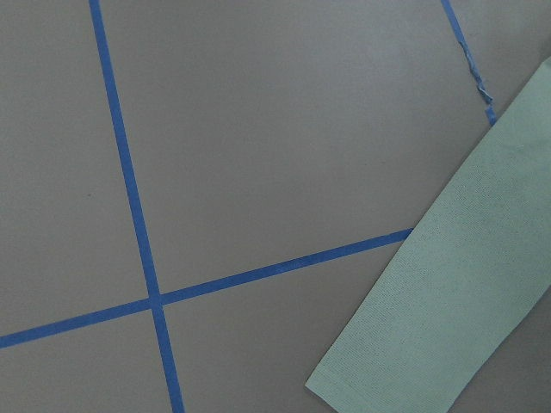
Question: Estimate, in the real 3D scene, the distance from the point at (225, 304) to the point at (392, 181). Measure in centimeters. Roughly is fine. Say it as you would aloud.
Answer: Twenty-one centimetres

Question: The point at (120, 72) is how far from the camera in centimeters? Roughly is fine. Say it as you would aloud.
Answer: Forty-one centimetres

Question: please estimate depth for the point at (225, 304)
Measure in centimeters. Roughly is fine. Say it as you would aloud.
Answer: Thirty-eight centimetres

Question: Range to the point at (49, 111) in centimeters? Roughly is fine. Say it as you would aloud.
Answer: Thirty-nine centimetres

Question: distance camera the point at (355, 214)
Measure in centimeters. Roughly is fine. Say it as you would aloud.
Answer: Forty-one centimetres

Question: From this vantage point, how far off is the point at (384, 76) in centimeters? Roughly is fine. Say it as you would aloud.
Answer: Forty-five centimetres

